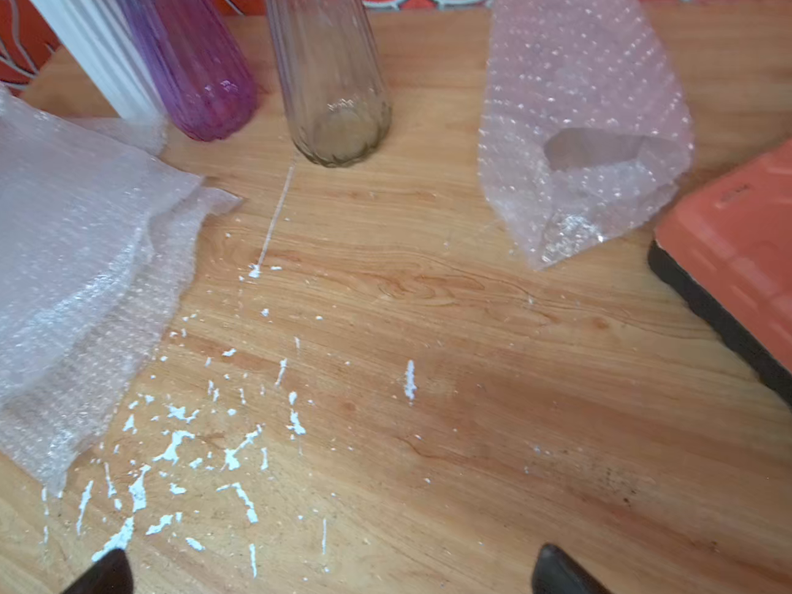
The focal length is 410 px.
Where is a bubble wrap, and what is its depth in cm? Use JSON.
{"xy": [561, 203], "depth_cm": 25.5}
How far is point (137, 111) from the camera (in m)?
0.51
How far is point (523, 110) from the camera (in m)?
0.25
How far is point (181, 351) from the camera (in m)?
0.37
